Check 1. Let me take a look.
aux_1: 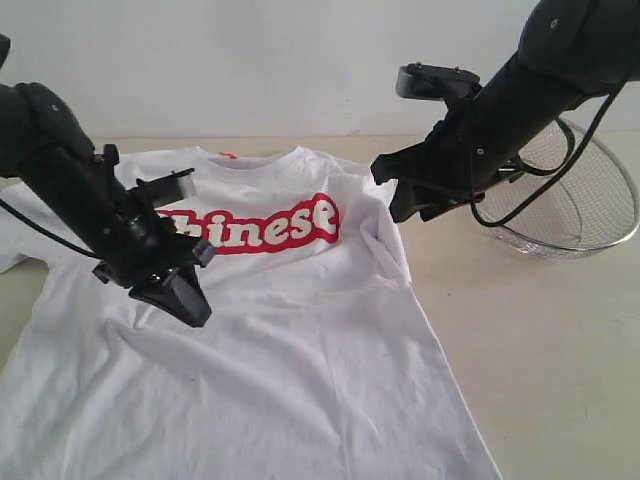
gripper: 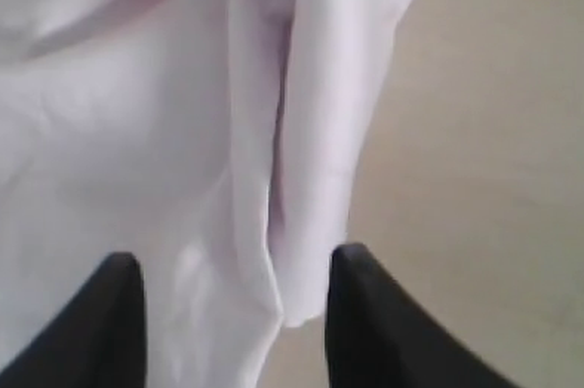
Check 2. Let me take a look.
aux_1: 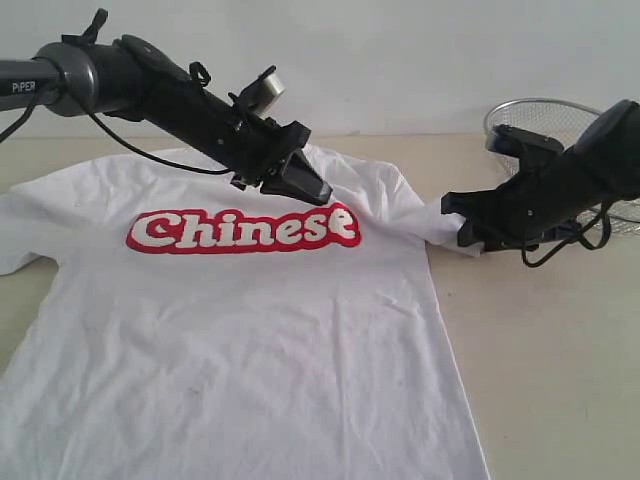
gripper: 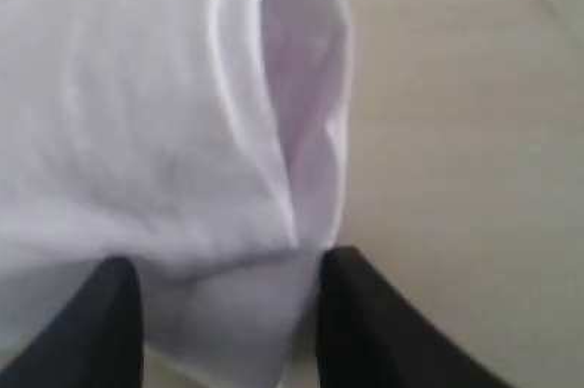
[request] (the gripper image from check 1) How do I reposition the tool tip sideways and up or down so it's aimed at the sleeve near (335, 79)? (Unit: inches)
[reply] right: 1.2 inches, up: 0.3 inches
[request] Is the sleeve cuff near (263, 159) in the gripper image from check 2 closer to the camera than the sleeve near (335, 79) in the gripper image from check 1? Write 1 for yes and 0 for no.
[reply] 1
